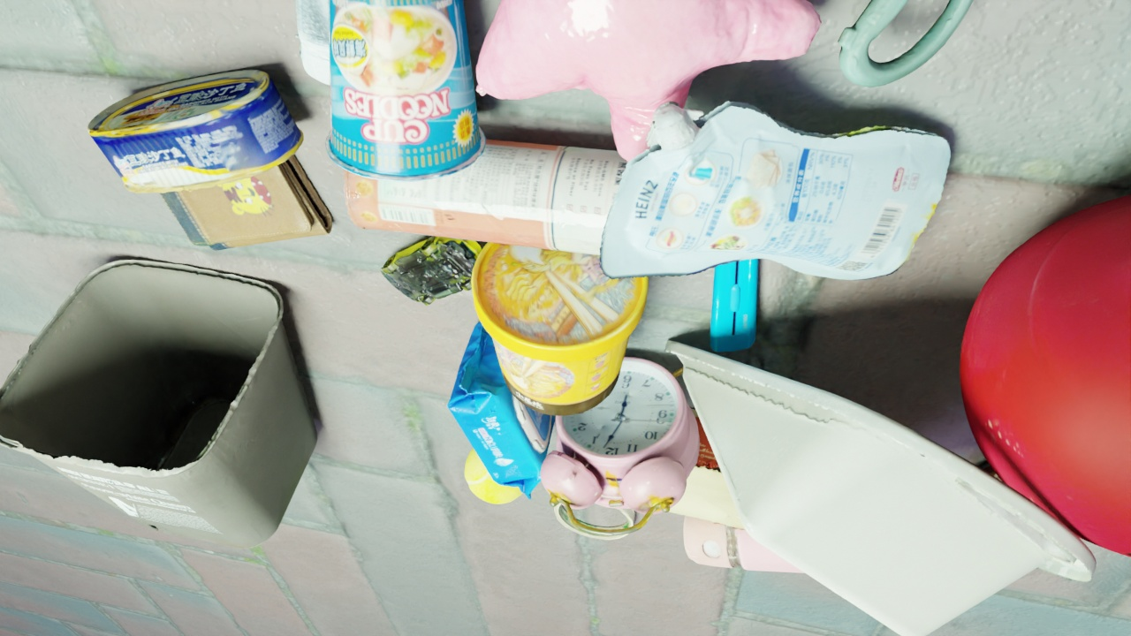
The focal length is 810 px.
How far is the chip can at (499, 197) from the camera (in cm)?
53.1
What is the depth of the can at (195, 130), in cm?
55.6
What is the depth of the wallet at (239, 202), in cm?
62.6
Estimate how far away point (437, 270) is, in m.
0.61
